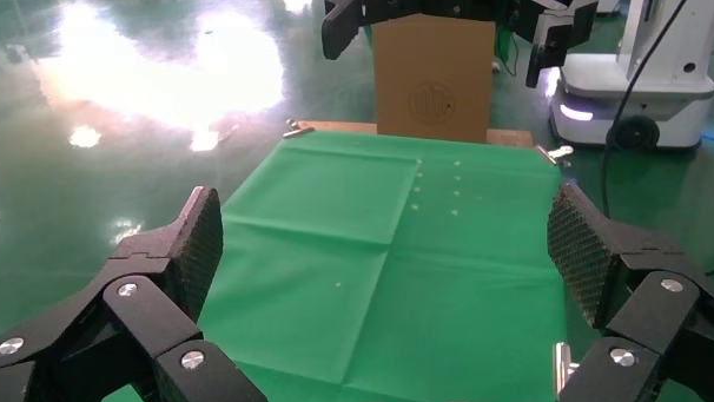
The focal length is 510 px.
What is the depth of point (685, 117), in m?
2.143
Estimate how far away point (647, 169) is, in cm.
210.7
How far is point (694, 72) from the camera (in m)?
2.079
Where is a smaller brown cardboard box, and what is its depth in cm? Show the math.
Pixel: (431, 50)
Endpoints: (375, 75), (491, 80)
Span in pixels = sqrt((491 - 375)^2 + (80 - 75)^2) = 116 px
Actual span ≈ 39.2 cm
Distance = focal length * actual span / span in pixels = 510 * 39.2 / 116 = 172.3 cm
